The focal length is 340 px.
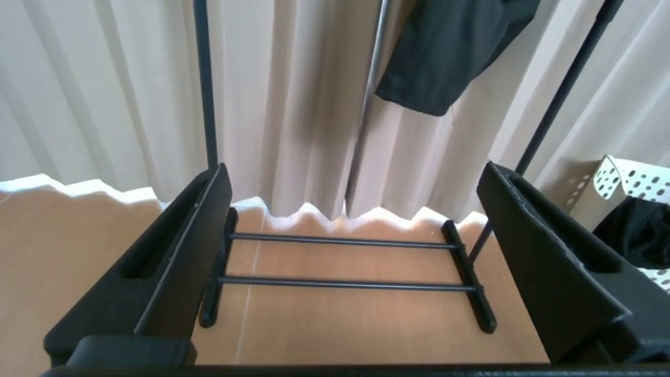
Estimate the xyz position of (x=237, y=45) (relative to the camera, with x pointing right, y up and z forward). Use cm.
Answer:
(-23.4, 34.9, 84.7)

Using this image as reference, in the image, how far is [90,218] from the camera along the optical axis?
109.4cm

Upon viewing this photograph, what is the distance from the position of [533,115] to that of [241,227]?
3.220 ft

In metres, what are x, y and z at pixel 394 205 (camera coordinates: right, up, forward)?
(0.217, -0.066, 1.207)

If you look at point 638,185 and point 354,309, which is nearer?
point 354,309

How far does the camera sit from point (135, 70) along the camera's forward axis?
893 millimetres

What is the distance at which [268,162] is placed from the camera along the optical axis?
1064mm

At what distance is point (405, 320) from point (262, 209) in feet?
1.940

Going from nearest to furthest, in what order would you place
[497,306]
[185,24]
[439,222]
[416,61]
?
[416,61], [185,24], [497,306], [439,222]

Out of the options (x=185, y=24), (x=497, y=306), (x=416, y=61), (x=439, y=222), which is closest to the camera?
(x=416, y=61)

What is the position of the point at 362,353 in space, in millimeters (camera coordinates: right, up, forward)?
(76, -412, 846)

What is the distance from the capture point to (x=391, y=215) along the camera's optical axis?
123.8 centimetres

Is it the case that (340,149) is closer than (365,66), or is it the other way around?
(365,66)

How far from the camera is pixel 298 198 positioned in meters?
1.148

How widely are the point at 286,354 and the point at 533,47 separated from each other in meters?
0.968

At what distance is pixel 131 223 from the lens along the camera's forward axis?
3.605 ft

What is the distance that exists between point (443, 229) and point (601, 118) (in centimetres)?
58.6

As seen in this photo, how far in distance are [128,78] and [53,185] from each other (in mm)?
571

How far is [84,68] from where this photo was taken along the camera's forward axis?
35.62 inches

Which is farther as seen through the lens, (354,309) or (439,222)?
(439,222)

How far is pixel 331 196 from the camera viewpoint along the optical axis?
1.113m

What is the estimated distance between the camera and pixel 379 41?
82.1 centimetres

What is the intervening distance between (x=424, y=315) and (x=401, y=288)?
97mm
